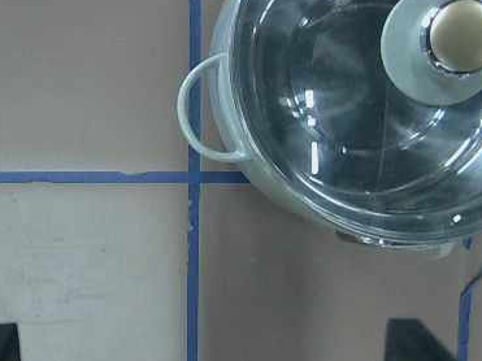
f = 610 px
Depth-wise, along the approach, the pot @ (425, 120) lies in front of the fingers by 33.1 cm.
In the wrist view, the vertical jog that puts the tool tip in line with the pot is 2.7 cm up.
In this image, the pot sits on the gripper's right.
